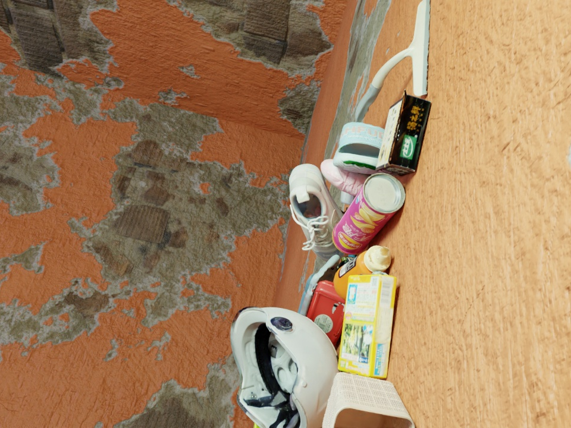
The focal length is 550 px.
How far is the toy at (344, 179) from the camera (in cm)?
104.8
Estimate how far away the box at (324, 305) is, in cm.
106.3
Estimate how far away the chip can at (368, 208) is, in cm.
93.3
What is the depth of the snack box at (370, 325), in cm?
77.5
